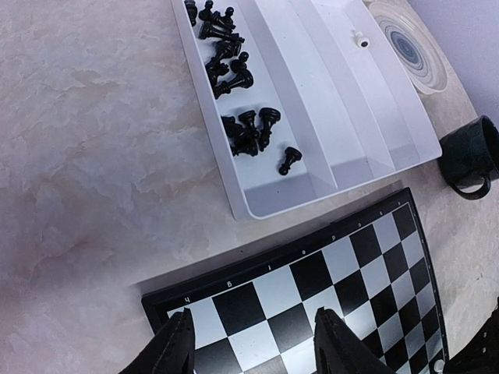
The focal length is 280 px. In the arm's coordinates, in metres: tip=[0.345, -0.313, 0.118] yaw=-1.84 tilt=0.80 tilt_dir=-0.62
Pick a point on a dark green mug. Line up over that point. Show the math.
Dark green mug: pixel (468, 163)
Where the gripper would land: (208, 297)
Error right in the picture ≈ 0.316 m
Error up in the picture ≈ 0.125 m
Picture right, in the arm's axes = (cos(yaw), sin(yaw)) = (cos(-1.84), sin(-1.84)) = (-0.266, -0.964)
Picture up, in the arm's axes = (-sin(yaw), cos(yaw)) = (0.964, -0.266)
Move = error right × picture right + error up × picture up = 0.316 × (-0.266, -0.964) + 0.125 × (0.964, -0.266) = (0.036, -0.338) m
Target = tip + move = (0.345, -0.313) + (0.036, -0.338) = (0.381, -0.651) m
Length of the move = √(0.036² + (-0.338)²) = 0.340 m
Lined up to begin with (within 0.02 m)? 0.340 ≥ 0.02, so no
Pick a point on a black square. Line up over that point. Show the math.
Black square: pixel (238, 305)
Where the gripper would land: (208, 297)
Error right in the picture ≈ 0.020 m
Error up in the picture ≈ -0.006 m
Picture right, in the arm's axes = (cos(yaw), sin(yaw)) = (cos(-1.84), sin(-1.84)) = (-0.266, -0.964)
Picture up, in the arm's axes = (-sin(yaw), cos(yaw)) = (0.964, -0.266)
Move = error right × picture right + error up × picture up = 0.020 × (-0.266, -0.964) + (-0.006) × (0.964, -0.266) = (-0.011, -0.018) m
Target = tip + move = (0.345, -0.313) + (-0.011, -0.018) = (0.334, -0.331) m
Length of the move = √((-0.011)² + (-0.018)²) = 0.021 m
Lined up to begin with (within 0.02 m)? 0.021 ≥ 0.02, so no
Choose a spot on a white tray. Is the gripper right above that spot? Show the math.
White tray: pixel (357, 122)
Where the gripper would land: (208, 297)
Error right in the picture ≈ 0.156 m
Error up in the picture ≈ 0.164 m
Picture right, in the arm's axes = (cos(yaw), sin(yaw)) = (cos(-1.84), sin(-1.84)) = (-0.266, -0.964)
Picture up, in the arm's axes = (-sin(yaw), cos(yaw)) = (0.964, -0.266)
Move = error right × picture right + error up × picture up = 0.156 × (-0.266, -0.964) + 0.164 × (0.964, -0.266) = (0.117, -0.194) m
Target = tip + move = (0.345, -0.313) + (0.117, -0.194) = (0.462, -0.507) m
Length of the move = √(0.117² + (-0.194)²) = 0.227 m
Lined up (within 0.02 m)? 0.227 ≥ 0.02, so no
